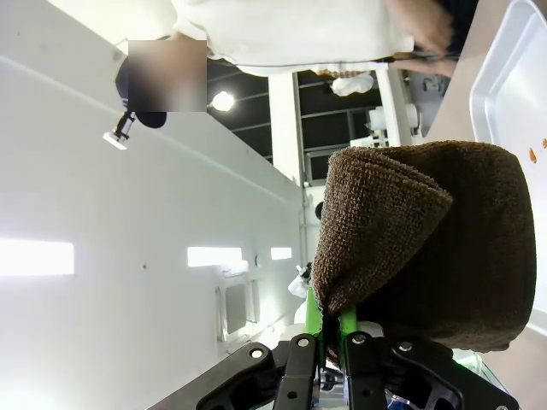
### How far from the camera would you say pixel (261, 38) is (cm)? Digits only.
66.8

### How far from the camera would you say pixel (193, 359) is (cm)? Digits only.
245.3

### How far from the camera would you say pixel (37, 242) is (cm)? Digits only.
129.8

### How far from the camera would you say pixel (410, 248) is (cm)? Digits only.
10.9

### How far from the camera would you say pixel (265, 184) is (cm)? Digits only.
453.9

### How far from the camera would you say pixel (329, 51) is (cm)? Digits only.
68.2

